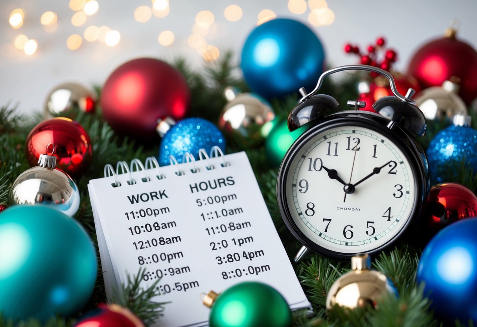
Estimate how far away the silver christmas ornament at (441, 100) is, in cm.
100.5
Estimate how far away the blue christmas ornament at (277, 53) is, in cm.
103.9
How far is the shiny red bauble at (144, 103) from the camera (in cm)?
98.9
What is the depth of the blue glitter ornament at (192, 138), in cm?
93.5
